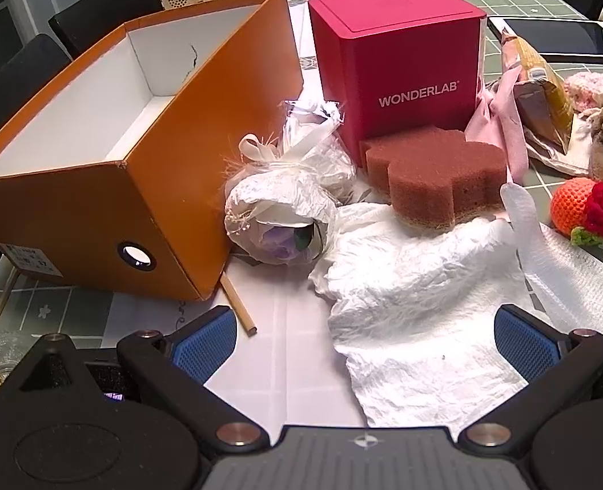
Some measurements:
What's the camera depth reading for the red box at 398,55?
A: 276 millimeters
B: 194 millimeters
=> A
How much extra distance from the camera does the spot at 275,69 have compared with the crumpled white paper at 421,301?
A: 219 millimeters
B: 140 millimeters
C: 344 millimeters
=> B
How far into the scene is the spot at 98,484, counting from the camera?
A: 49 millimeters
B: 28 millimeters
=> A
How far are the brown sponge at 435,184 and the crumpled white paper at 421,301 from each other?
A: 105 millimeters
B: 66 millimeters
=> B
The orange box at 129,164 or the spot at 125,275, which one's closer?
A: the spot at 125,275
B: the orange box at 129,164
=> B
